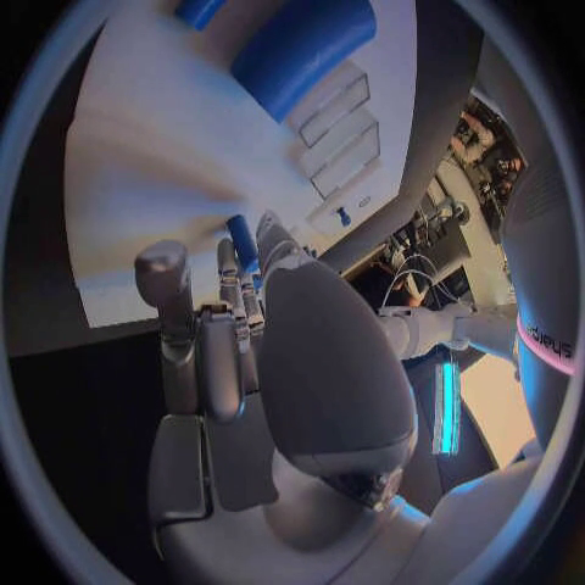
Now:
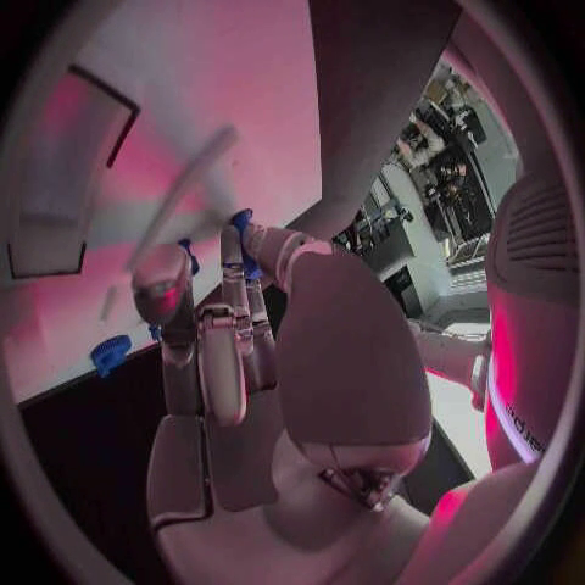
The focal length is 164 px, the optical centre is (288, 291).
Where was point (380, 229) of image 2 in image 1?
[437, 228]
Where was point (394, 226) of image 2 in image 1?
[450, 224]
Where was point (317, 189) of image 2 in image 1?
[397, 189]
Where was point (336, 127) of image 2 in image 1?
[411, 155]
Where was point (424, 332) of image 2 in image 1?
[476, 311]
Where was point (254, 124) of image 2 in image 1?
[384, 159]
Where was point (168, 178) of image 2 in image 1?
[355, 175]
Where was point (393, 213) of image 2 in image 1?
[448, 212]
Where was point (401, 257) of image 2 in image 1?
[458, 257]
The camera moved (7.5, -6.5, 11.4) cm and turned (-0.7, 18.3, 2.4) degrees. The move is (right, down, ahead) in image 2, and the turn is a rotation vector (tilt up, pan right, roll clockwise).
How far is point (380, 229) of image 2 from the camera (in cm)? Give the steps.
Same point in image 1: (437, 228)
Lens distortion: too large to triangulate
Depth by eye ≈ 125.0 cm
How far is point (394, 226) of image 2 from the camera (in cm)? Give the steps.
Same point in image 1: (450, 224)
Lens distortion: too large to triangulate
Depth by eye ≈ 119.4 cm
